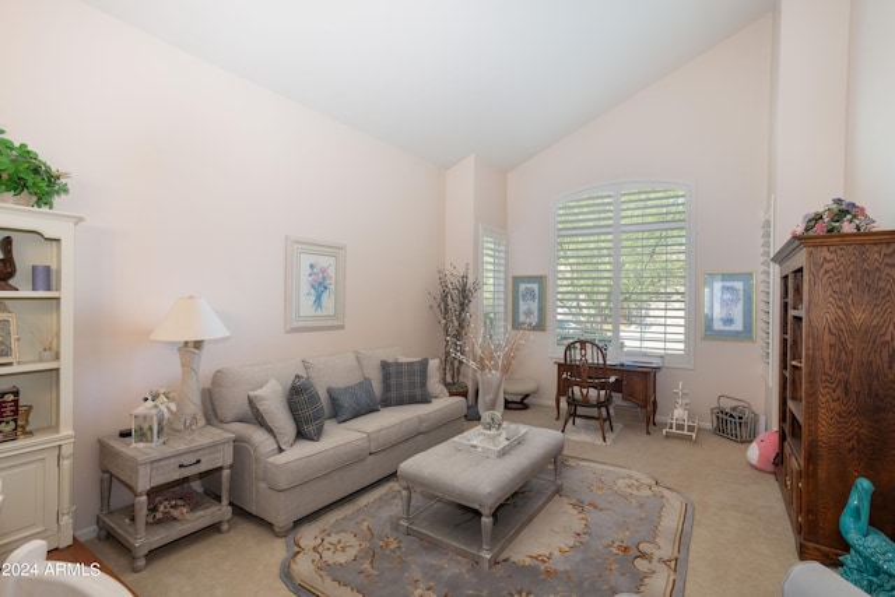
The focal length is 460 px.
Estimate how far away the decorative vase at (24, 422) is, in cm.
235.1
